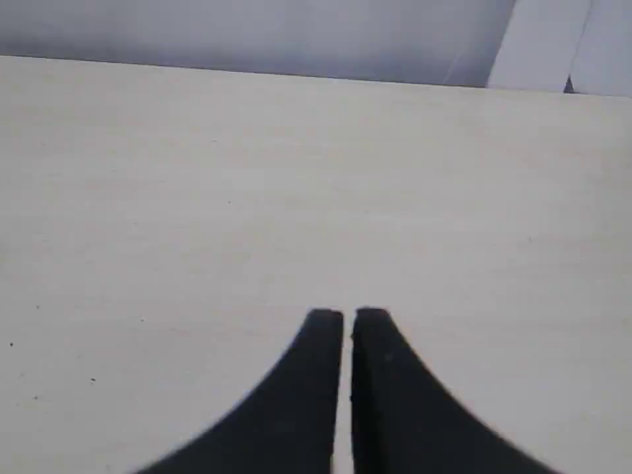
how far away is the surface at column 365, row 351 from the camera in this shot
Answer in centimetres. No need to be exact. Tell me briefly. Answer: I'd estimate 10 cm.
The surface at column 157, row 37 vs the surface at column 22, row 243, which is nearer the lens? Tell me briefly. Answer: Going with the surface at column 22, row 243.
The surface at column 0, row 362 or the surface at column 103, row 291, which one's closer? Tell me briefly. Answer: The surface at column 0, row 362 is nearer.
how far is the surface at column 157, row 37 from the surface at column 0, row 362 in real life
Answer in centimetres. No need to be exact. Tell me briefly. Answer: About 46 cm, straight-line.
distance camera the surface at column 99, row 278
Answer in centimetres. No need to be exact. Tell me briefly. Answer: 38 cm or so.
I want to know how far the surface at column 235, row 303 is from the camera. Answer in centimetres. No need to be exact. Tell me briefly. Answer: Its depth is about 37 cm.
